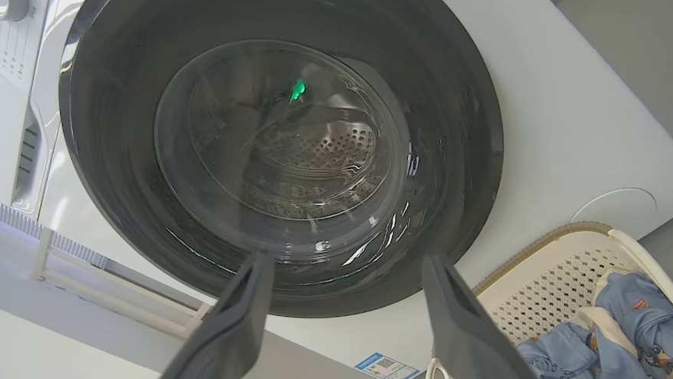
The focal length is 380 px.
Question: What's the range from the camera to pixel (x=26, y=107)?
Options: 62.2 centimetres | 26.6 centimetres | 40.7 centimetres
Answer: 40.7 centimetres

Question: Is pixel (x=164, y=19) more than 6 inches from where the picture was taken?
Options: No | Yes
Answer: Yes

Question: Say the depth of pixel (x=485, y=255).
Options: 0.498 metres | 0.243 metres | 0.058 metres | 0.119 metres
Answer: 0.498 metres

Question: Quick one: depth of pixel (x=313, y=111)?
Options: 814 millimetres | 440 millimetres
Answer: 440 millimetres

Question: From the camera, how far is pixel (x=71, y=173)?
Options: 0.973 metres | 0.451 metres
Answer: 0.451 metres

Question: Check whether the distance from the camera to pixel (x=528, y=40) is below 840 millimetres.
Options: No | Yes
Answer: Yes

